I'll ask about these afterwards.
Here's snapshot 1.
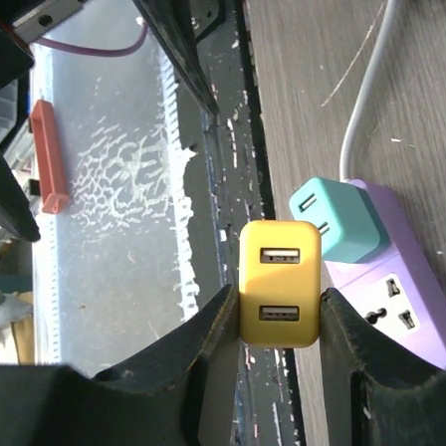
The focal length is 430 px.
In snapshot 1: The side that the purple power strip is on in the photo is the right.
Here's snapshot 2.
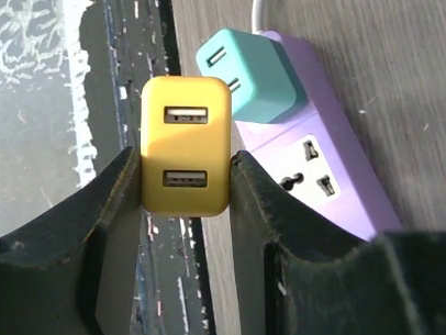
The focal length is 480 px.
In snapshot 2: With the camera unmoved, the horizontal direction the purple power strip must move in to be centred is left.
